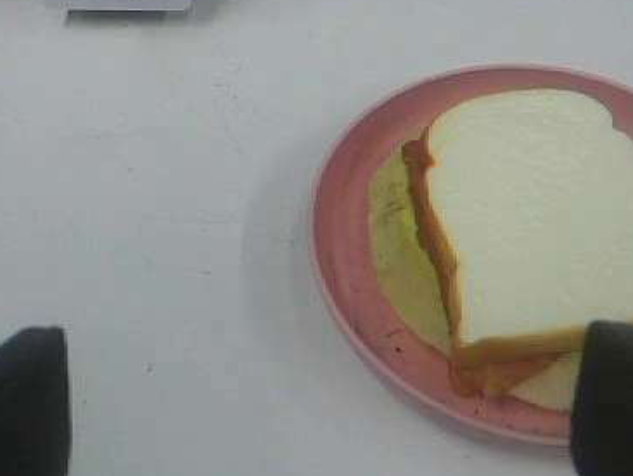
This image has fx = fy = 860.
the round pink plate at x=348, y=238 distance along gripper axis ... 11.0 in.
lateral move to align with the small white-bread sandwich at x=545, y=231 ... Right 4.0 in.
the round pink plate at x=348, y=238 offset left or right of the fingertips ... Right 0.8 in.
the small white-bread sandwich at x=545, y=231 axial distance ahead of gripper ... 9.2 in.
